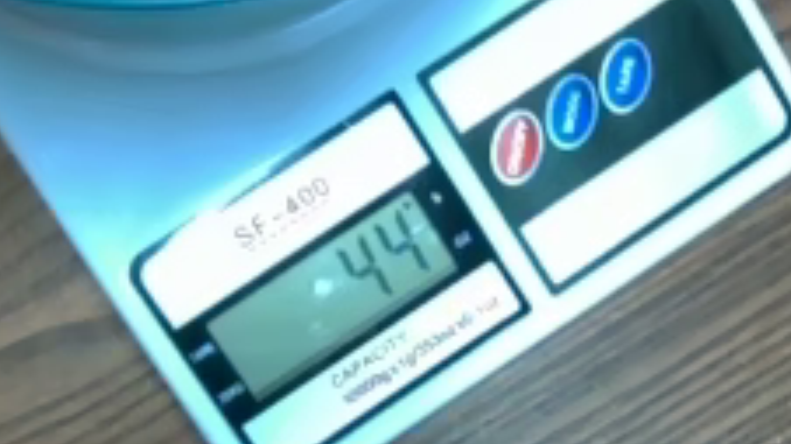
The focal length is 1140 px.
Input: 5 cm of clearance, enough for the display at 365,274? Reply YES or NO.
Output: YES
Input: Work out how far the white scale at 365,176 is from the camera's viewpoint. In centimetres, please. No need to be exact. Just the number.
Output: 24
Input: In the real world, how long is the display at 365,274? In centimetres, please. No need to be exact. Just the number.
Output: 5
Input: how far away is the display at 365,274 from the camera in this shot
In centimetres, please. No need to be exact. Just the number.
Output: 25
